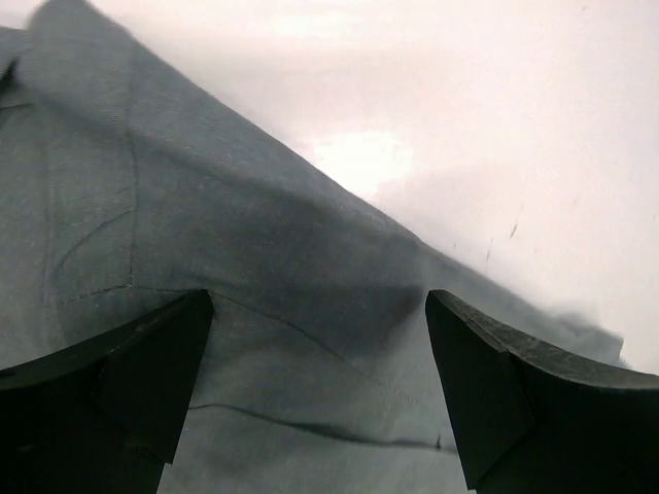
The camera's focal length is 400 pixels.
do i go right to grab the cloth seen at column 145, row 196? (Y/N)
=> N
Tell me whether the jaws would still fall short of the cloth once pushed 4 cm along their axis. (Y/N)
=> N
